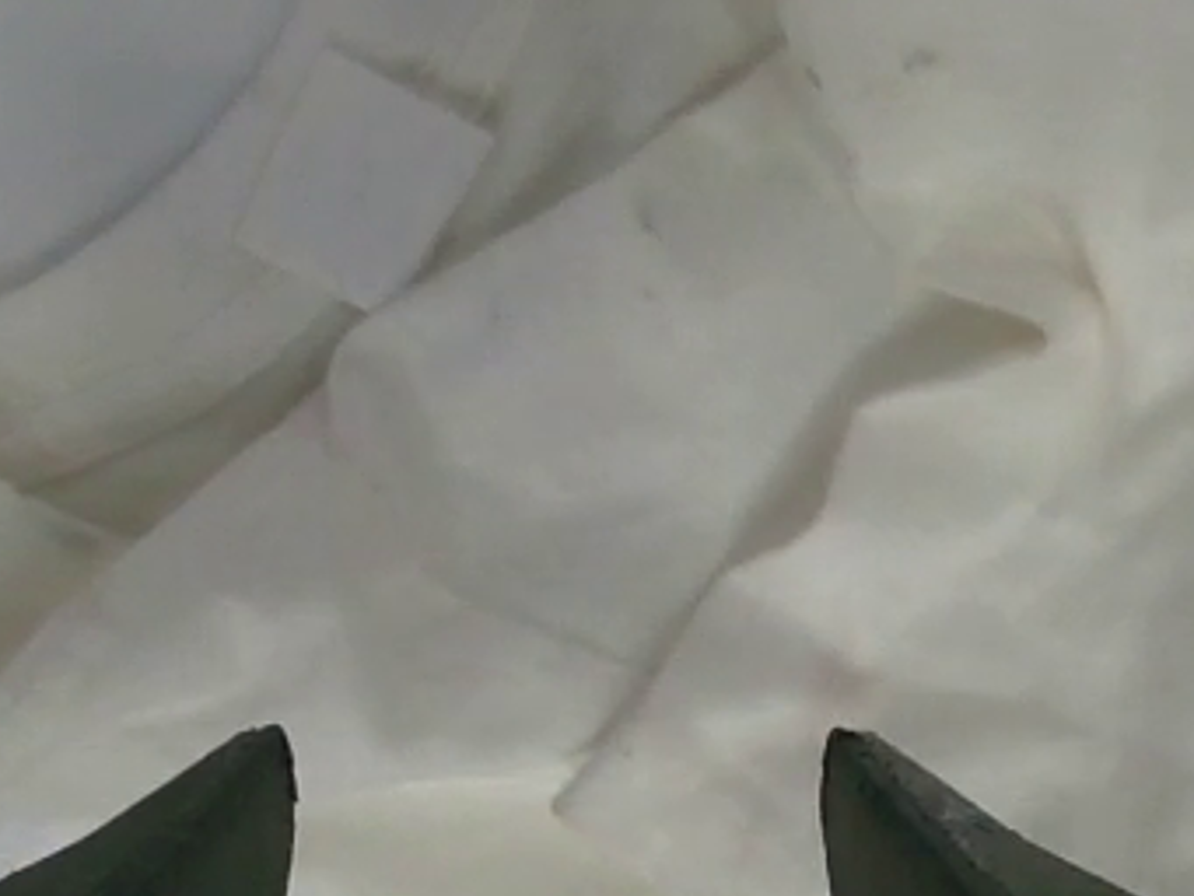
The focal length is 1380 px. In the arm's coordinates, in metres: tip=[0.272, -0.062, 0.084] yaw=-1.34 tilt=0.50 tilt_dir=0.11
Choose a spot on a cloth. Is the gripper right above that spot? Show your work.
Cloth: at (1038, 306)
Where the gripper would land: (532, 564)
Error right in the picture ≈ 0.072 m
Error up in the picture ≈ 0.038 m
Picture right, in the arm's axes = (cos(yaw), sin(yaw)) = (cos(-1.34), sin(-1.34)) = (0.229, -0.973)
Picture up, in the arm's axes = (-sin(yaw), cos(yaw)) = (0.973, 0.229)
Move = error right · picture right + error up · picture up = 0.072 · (0.229, -0.973) + 0.038 · (0.973, 0.229) = (0.053, -0.061) m
Target = tip + move = (0.272, -0.062) + (0.053, -0.061) = (0.325, -0.123) m
Length of the move = √(0.053² + (-0.061)²) = 0.081 m
Lined up (within 0.02 m)? 0.081 ≥ 0.02, so no
